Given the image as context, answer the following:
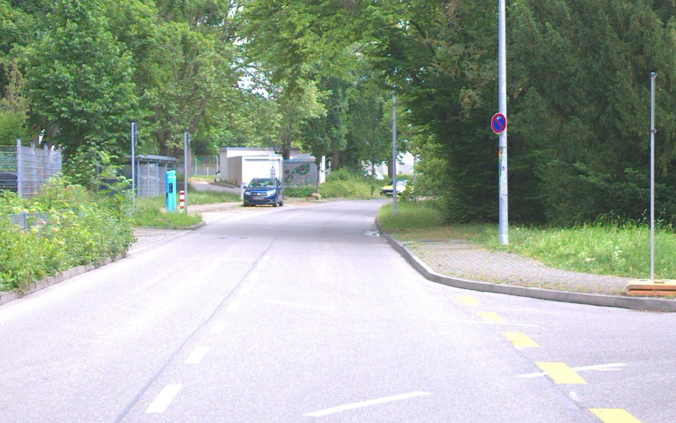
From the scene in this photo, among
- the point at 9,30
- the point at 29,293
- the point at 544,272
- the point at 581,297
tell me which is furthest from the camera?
the point at 9,30

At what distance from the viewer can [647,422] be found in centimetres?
1092

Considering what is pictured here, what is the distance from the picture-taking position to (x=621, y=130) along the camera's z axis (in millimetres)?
36357

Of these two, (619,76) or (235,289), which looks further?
(619,76)

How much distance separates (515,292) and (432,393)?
38.3 feet

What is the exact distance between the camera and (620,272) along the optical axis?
2522cm

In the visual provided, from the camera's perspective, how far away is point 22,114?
205ft

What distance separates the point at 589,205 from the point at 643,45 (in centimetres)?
711

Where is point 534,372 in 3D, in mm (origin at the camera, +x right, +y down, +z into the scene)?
(1653, 1346, 13757)

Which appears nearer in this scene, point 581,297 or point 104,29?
point 581,297

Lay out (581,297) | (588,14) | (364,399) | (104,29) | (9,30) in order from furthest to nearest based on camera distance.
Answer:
(9,30), (104,29), (588,14), (581,297), (364,399)

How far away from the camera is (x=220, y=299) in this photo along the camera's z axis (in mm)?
21808

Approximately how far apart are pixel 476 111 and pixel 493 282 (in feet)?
72.1

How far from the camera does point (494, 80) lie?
41.7m

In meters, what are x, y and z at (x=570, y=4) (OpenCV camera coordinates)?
(5.06, -4.49, 35.64)

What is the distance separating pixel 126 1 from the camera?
69053 millimetres

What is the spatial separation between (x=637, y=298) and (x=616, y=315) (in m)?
1.05

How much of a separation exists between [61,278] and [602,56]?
16568mm

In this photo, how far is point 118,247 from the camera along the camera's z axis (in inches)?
1113

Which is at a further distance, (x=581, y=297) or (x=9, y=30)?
(x=9, y=30)

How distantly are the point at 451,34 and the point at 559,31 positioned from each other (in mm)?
8439

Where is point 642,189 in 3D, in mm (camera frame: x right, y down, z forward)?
(6570, -478, 35366)

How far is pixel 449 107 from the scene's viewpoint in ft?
157
